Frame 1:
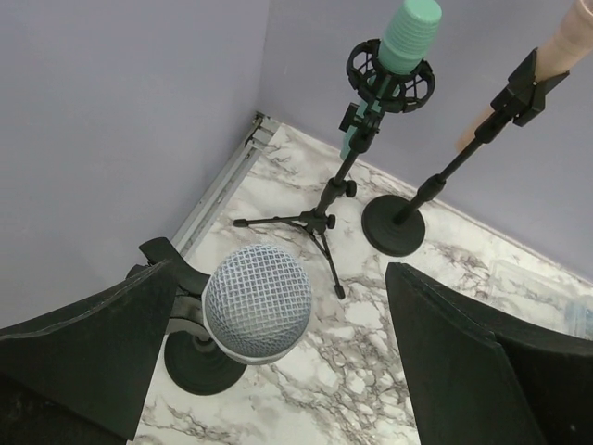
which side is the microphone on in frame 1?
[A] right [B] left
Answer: [A] right
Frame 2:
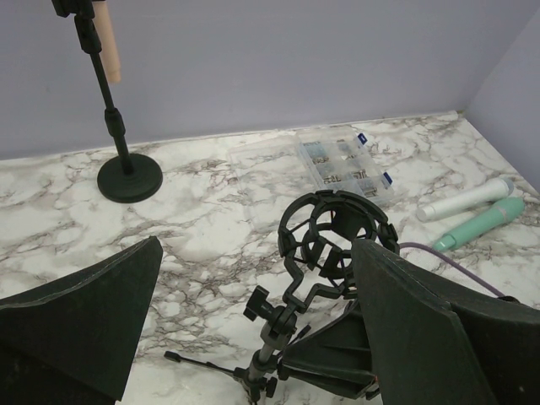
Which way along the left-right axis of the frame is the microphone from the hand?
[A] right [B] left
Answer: [B] left
